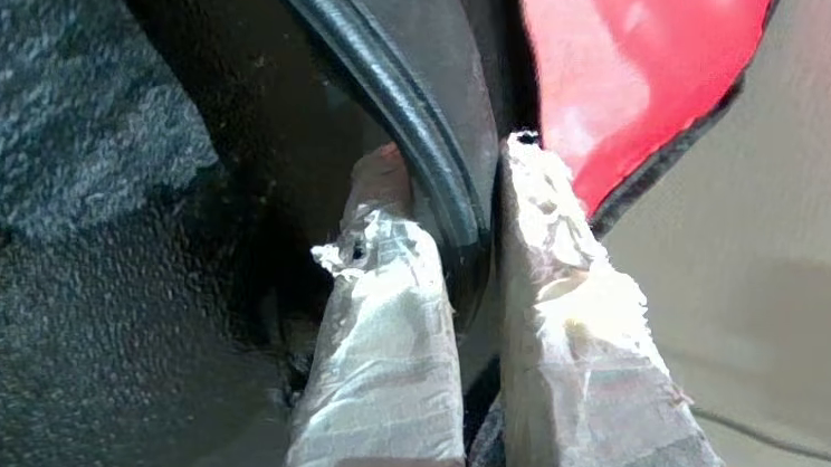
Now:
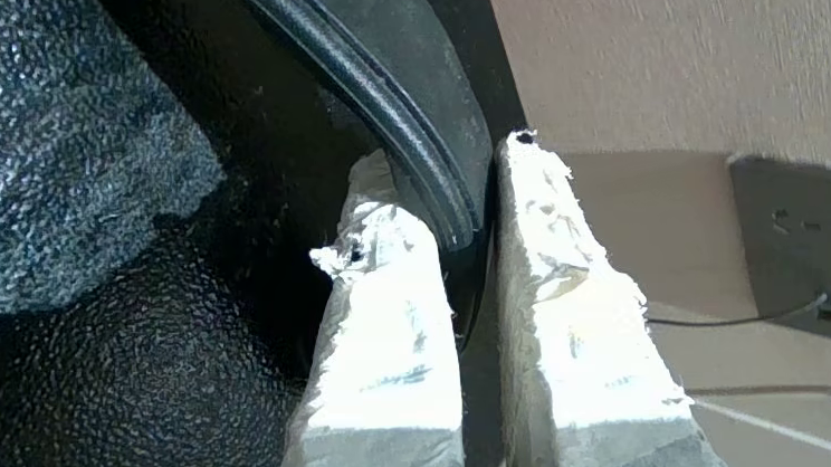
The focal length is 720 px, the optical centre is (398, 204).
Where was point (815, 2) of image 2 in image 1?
out of view
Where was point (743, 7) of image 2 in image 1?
out of view
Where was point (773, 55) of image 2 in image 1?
out of view
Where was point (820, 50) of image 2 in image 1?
out of view
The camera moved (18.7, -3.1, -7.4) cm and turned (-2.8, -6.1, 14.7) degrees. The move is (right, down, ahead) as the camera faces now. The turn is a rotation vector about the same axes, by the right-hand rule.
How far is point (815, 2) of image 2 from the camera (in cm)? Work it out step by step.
In image 1: out of view, so can't triangulate
Depth by eye: about 27.1 cm
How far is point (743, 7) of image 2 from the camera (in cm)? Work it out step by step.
In image 1: out of view, so can't triangulate
Depth by eye: about 28.8 cm
